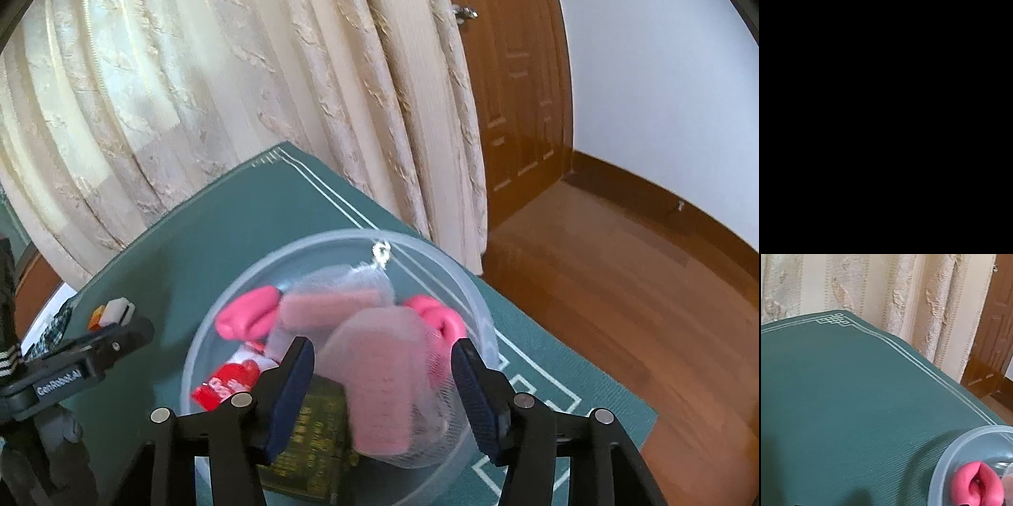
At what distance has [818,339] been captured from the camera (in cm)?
43.4

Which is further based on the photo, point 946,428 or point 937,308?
point 937,308

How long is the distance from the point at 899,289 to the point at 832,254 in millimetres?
190

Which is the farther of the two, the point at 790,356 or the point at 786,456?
the point at 790,356

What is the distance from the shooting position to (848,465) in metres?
0.211

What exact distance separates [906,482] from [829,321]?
0.432 metres

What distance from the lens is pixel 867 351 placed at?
0.414 meters

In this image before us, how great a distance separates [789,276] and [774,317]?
10.6cm

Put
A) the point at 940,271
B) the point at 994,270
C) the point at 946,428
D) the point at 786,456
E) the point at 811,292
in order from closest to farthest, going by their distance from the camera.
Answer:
1. the point at 786,456
2. the point at 946,428
3. the point at 811,292
4. the point at 940,271
5. the point at 994,270

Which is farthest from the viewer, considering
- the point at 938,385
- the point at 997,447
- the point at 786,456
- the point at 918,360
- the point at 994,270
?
the point at 994,270

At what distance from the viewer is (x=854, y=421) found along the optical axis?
10.31 inches

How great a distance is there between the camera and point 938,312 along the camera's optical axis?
0.649 meters

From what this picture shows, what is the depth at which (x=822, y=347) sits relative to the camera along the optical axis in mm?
411

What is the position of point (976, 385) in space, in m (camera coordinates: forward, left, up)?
(1.516, -0.608, -0.010)

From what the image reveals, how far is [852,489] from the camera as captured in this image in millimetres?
190

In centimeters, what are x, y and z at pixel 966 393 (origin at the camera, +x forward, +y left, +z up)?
(35.8, -12.7, -1.7)

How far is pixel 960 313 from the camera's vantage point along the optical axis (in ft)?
2.206

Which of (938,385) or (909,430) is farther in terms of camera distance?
(938,385)

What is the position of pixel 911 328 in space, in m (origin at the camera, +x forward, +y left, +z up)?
(0.693, -0.071, 0.159)

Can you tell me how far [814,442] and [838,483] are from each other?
55 millimetres

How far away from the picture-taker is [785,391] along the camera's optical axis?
0.292m

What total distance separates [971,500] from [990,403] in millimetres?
1664

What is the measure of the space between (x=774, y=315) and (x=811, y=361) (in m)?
0.227
